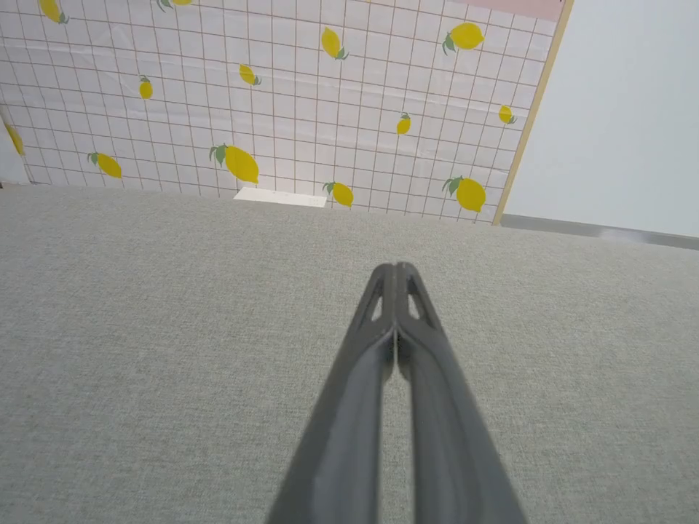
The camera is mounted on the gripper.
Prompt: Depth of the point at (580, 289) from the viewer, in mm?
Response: 322 millimetres.

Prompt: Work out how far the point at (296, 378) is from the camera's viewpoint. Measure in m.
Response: 0.221 metres.

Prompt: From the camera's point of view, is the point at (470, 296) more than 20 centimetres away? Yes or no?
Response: Yes.

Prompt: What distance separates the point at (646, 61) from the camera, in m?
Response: 0.802 metres.

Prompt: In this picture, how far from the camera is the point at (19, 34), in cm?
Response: 75.0 centimetres.

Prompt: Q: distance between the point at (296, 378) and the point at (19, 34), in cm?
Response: 100.1 centimetres.

